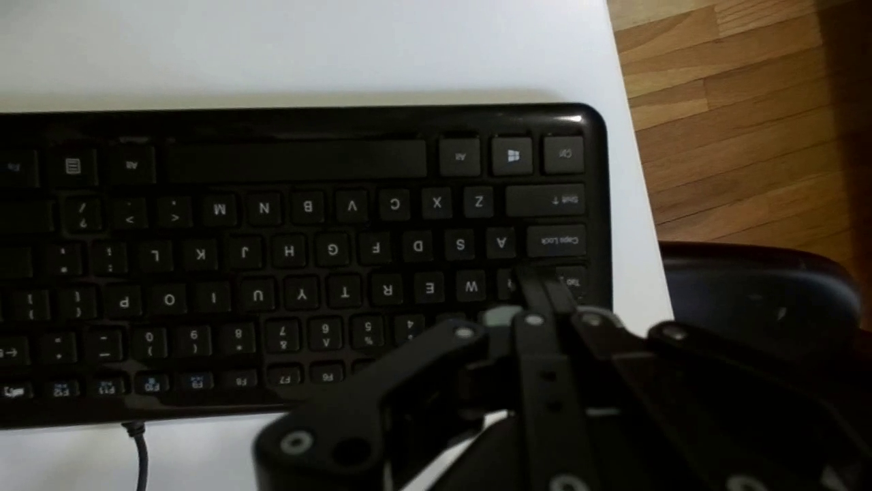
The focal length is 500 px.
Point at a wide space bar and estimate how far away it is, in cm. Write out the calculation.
Position in the image: (340, 159)
Endpoints: (167, 163), (425, 158)
Apparent size = √((425 − 167)² + (163 − 158)²) = 258 px
Physical size ≈ 11.1 cm
Depth = focal length × physical size / apparent size = 500 × 11.1 / 258 = 21.5 cm
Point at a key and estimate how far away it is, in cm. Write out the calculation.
Position in the image: (549, 200)
Endpoints: (506, 201), (583, 199)
Apparent size = √((583 − 506)² + (201 − 199)²) = 77 px
Physical size ≈ 3.6 cm
Depth = focal length × physical size / apparent size = 500 × 3.6 / 77 = 23.4 cm
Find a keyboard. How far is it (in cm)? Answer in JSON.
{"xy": [243, 244], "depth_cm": 21.9}
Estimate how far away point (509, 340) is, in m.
0.122
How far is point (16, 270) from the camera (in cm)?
21.3
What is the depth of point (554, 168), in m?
0.226
